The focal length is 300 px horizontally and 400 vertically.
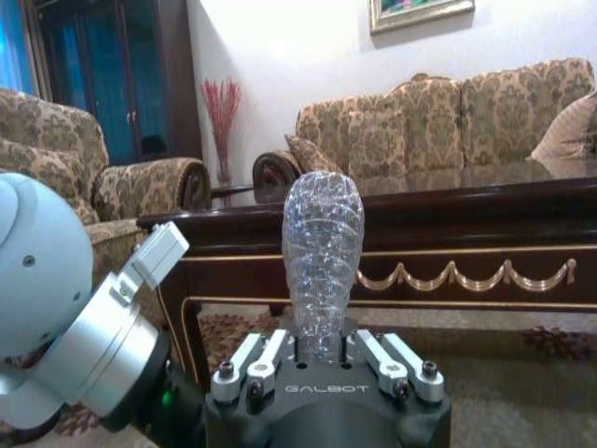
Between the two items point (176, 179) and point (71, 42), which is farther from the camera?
point (71, 42)

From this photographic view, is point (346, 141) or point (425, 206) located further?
point (346, 141)

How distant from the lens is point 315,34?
264.7cm

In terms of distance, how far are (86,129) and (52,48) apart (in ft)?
7.04

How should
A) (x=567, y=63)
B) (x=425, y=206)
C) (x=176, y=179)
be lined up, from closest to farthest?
(x=425, y=206) < (x=176, y=179) < (x=567, y=63)

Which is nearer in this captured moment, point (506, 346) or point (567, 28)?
point (506, 346)

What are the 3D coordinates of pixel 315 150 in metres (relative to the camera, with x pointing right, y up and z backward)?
(0.087, 0.403, -2.102)

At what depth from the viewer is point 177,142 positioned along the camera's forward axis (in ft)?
9.27

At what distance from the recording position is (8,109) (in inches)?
55.60

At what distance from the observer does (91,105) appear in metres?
3.03

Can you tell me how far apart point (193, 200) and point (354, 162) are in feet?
3.78

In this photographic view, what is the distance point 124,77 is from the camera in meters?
2.88

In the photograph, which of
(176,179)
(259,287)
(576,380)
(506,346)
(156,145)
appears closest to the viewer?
(259,287)

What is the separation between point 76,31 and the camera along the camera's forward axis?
2.99m

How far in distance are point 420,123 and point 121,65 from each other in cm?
274.6

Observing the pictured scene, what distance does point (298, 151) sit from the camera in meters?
2.06

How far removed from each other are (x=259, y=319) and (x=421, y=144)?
4.913 feet

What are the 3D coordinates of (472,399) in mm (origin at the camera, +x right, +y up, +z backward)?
(506, -384, -901)

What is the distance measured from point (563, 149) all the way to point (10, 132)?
2745mm

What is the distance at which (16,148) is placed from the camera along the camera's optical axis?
1.35 metres

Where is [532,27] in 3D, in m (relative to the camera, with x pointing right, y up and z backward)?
(1.651, 1.085, -2.182)

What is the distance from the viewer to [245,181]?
2971 millimetres

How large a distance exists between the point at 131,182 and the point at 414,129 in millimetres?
1887
